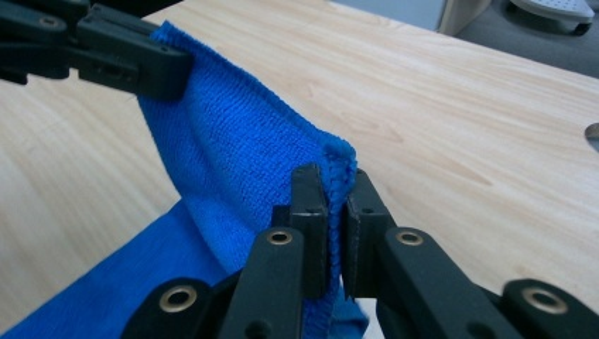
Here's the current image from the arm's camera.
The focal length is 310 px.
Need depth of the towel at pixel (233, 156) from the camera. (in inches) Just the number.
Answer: 5.1
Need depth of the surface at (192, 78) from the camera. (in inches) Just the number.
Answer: 5.1
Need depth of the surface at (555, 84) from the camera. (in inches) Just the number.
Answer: 11.5
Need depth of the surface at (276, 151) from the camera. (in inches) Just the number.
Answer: 4.5
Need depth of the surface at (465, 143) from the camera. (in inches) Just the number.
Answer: 9.9
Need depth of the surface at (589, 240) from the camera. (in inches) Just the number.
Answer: 7.6
